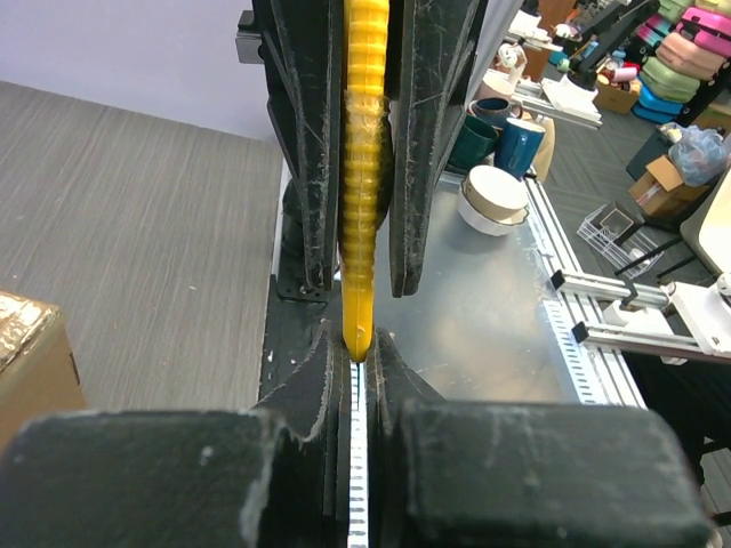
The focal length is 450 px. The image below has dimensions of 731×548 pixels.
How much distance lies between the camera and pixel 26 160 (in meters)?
0.623

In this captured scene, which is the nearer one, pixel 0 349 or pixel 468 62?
pixel 468 62

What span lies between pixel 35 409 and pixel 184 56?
61.4cm

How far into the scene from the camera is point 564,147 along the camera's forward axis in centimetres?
349.4

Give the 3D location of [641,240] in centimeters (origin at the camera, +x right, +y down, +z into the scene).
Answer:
(174.7, -23.0, 282.6)

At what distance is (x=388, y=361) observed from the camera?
0.344 feet

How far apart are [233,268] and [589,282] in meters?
0.631

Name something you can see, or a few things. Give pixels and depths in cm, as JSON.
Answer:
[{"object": "yellow cutter", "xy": [366, 171], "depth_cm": 10.0}]

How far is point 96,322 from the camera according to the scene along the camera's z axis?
50.9 centimetres

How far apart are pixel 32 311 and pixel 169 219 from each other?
1.152ft

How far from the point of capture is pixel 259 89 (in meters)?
0.790

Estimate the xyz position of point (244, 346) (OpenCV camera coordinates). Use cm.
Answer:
(-14.9, 8.6, 55.1)

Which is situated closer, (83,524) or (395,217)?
(83,524)

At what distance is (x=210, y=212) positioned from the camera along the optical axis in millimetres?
670

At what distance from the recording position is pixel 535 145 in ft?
2.981

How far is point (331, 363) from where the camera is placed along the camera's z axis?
0.104 m

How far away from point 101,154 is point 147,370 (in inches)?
14.84

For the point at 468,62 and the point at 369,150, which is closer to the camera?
the point at 369,150
